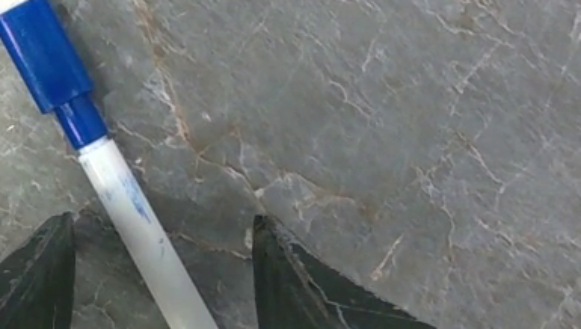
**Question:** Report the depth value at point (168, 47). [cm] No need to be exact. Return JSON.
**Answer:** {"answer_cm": 15}

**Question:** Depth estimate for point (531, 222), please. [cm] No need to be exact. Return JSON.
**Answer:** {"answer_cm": 17}

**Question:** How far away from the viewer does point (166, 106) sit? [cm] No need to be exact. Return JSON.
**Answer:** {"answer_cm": 15}

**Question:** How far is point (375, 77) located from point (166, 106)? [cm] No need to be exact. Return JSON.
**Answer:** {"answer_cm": 5}

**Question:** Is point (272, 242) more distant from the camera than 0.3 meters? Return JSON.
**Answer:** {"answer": false}

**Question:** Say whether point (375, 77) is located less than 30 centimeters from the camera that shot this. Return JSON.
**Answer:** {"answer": true}

